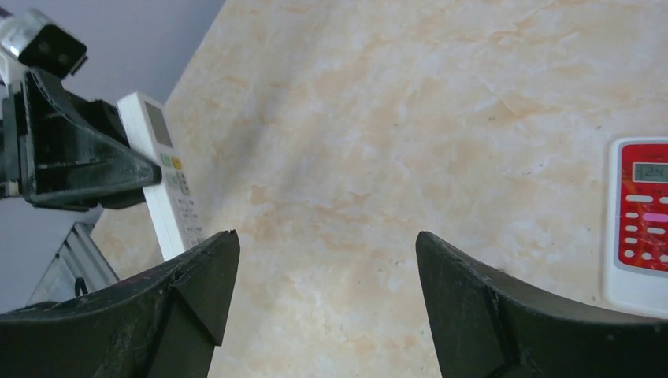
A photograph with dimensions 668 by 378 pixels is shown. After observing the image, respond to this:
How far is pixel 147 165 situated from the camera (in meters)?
0.24

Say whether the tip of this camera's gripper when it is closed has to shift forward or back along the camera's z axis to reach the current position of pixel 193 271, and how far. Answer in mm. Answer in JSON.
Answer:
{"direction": "back", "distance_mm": 49}

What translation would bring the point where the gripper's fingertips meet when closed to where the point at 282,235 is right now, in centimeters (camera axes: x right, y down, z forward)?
(-6.0, 3.4, 27.1)

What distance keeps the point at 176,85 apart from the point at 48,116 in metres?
0.42

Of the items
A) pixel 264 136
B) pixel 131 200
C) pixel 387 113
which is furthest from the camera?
pixel 264 136

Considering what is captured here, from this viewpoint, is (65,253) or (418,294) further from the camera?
(65,253)

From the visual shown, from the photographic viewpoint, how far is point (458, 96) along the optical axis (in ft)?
1.19

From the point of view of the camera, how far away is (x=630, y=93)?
0.29 metres

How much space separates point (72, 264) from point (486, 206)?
2.328 feet

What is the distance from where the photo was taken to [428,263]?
13.1 centimetres

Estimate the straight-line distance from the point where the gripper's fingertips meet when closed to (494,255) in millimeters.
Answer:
217

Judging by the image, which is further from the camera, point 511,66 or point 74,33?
point 74,33

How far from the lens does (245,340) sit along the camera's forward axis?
0.40 meters

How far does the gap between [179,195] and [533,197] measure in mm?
300

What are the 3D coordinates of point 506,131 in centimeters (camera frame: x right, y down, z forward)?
(16.8, -5.9, 33.0)

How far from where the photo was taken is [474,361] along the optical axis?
0.288 feet

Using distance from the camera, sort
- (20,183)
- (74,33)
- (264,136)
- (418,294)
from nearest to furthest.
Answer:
(20,183) → (418,294) → (264,136) → (74,33)

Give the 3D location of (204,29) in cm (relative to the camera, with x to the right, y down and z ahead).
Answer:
(-26.5, -33.0, 69.0)

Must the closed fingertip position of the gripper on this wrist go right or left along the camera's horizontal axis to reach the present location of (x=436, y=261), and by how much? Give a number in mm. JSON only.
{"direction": "right", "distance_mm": 40}

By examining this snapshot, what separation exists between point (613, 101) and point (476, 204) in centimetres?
14.4

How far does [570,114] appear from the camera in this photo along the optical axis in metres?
0.31

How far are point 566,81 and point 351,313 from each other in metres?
0.31

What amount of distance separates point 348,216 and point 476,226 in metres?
0.14

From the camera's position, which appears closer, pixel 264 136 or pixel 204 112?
pixel 264 136

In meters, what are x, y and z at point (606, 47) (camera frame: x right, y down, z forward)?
(0.250, -0.132, 0.309)

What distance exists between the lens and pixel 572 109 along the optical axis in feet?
1.01

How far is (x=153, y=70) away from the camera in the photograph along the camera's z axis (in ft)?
2.14
